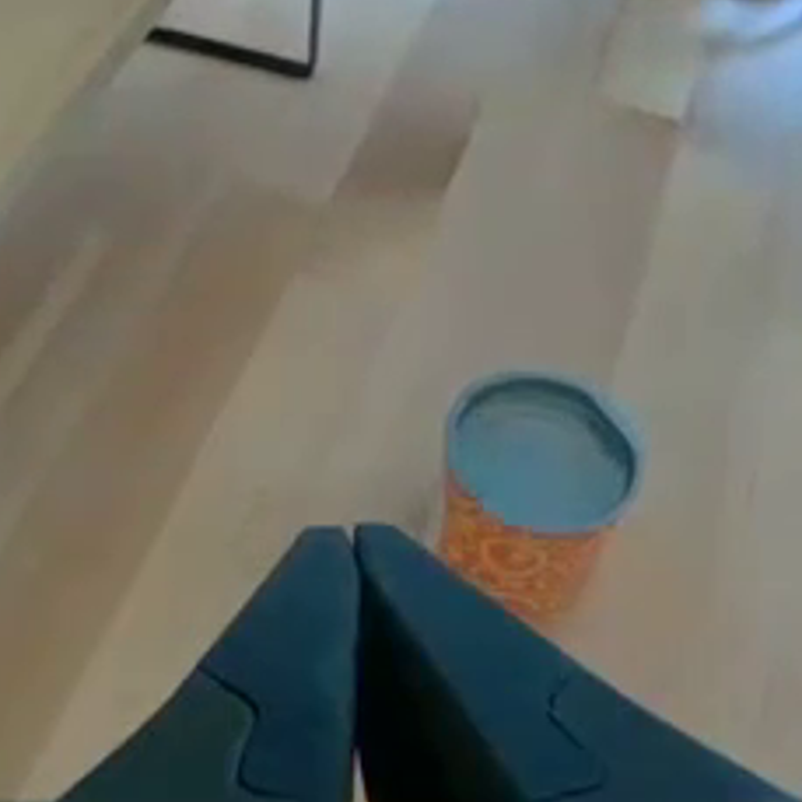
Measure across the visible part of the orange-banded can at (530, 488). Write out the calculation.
Physical size ~ 5.8 cm
Edges: (446, 444), (607, 529)
Size in pixels = sqrt((607 - 446)**2 + (529 - 444)**2) = 182 px
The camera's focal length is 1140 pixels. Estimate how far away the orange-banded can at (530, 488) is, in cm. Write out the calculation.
Distance from the camera = focal length * physical size / size in pixels = 1140 * 5.8 / 182 = 36.3 cm
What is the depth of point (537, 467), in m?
0.375
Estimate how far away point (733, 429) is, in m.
0.448
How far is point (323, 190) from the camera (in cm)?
52.8
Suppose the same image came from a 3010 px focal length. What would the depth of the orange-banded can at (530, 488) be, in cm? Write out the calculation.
Distance from the camera = focal length * physical size / size in pixels = 3010 * 5.8 / 182 = 95.9 cm
